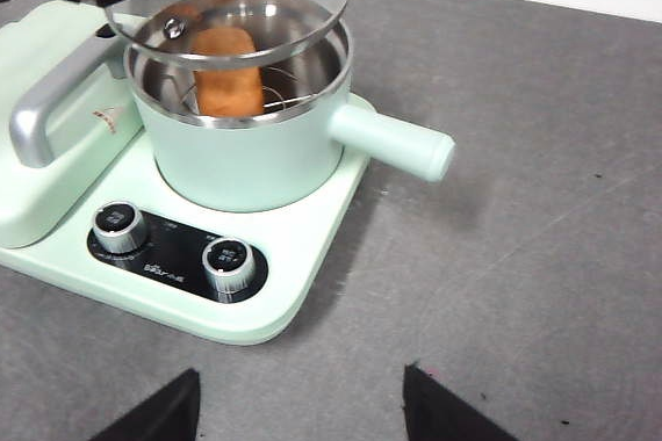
Operator: Find: distance between gripper tips and the orange-brown potato at (227,92).
Robot: 278 millimeters
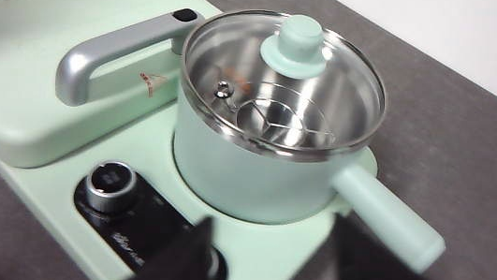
Operator: Find: distance between gripper tips and the lid knob.
Robot: 184 millimeters
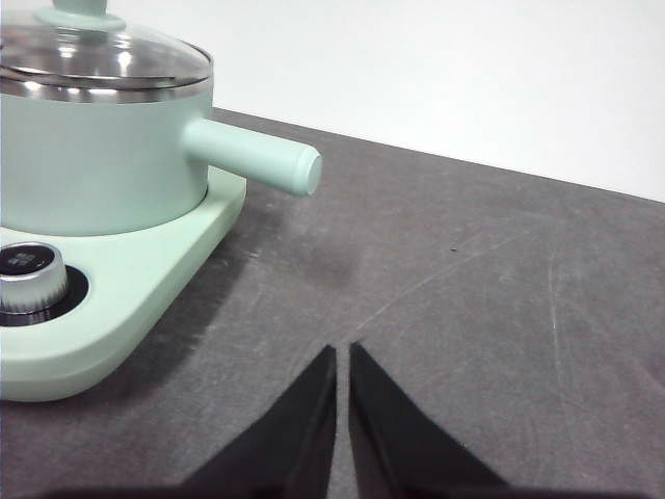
Operator: Find: distance between gripper tips and the appliance at (123,182).
Robot: 207 millimeters
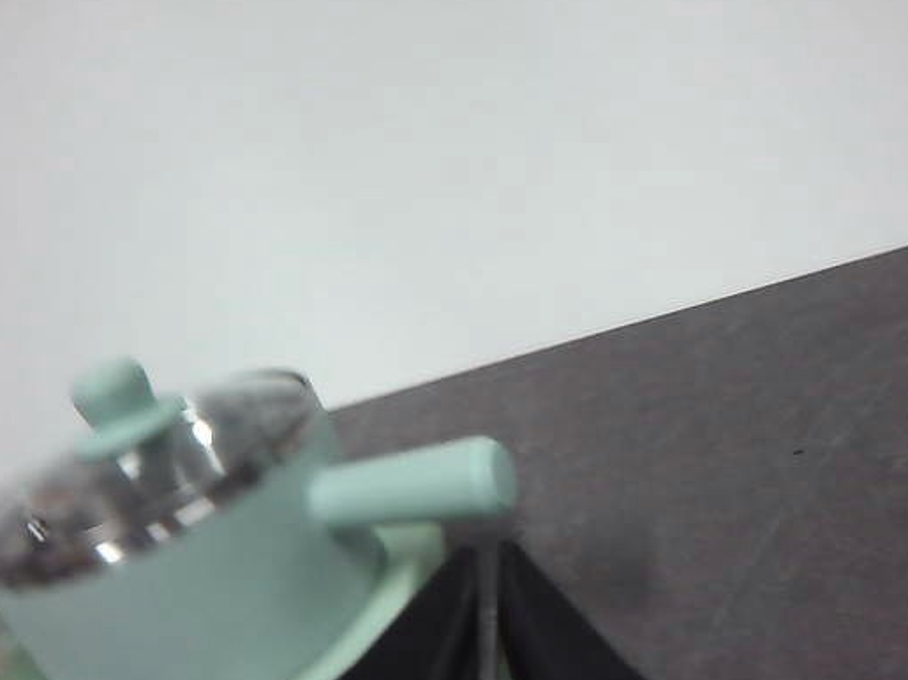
Operator: Find: distance between gripper tips and the lid knob.
Robot: 266 millimeters
